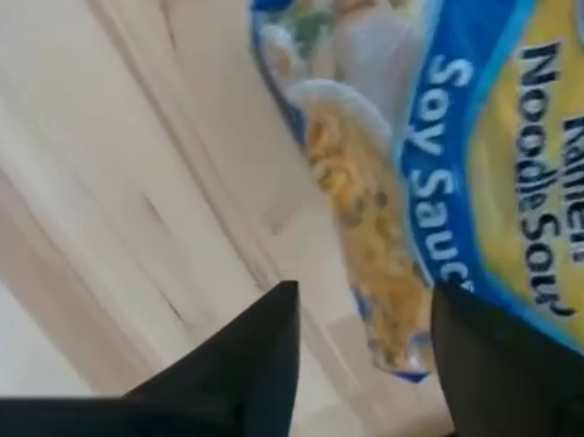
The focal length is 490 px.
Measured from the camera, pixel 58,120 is 22 centimetres away.
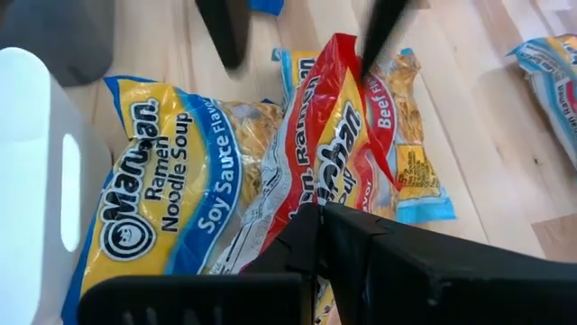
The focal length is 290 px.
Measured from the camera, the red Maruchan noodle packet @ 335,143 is 11 centimetres away.
